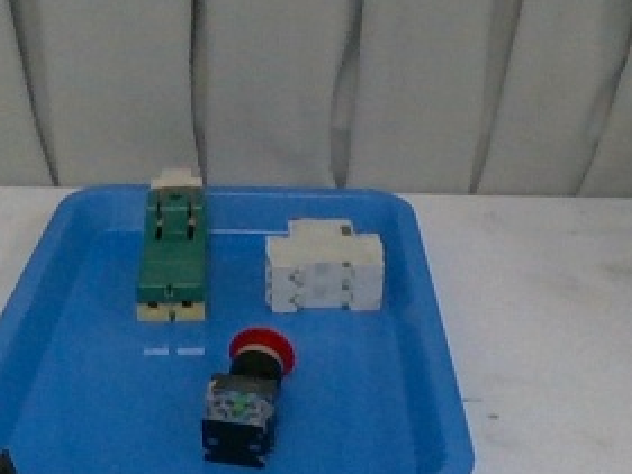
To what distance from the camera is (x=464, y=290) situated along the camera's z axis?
0.645m

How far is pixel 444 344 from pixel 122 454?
194 millimetres

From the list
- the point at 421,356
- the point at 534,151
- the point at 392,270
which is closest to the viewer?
the point at 421,356

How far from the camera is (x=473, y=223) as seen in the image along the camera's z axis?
74.3cm

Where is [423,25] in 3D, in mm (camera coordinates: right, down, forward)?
(77, -150, 650)

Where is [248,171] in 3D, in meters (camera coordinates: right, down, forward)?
(-0.054, -0.051, 0.718)

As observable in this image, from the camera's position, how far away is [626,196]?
2.396 ft

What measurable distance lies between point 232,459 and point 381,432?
0.286 feet

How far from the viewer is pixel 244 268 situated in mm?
648

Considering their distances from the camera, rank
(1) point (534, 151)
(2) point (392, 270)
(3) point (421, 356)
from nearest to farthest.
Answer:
(3) point (421, 356) → (2) point (392, 270) → (1) point (534, 151)

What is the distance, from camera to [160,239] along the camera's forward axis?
594 millimetres

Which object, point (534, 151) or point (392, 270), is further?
point (534, 151)

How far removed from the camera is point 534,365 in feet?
1.845

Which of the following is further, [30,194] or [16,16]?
[30,194]

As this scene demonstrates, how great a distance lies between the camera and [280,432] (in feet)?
1.615

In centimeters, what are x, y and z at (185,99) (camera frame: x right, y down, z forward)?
(-9.9, -10.4, 68.6)

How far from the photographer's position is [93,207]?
2.189 feet

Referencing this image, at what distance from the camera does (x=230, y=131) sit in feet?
2.292

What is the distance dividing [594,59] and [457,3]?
12.1 centimetres

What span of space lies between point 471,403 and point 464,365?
39mm

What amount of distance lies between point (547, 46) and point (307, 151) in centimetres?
19.5

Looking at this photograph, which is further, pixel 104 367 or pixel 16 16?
pixel 16 16

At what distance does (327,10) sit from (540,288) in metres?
0.251
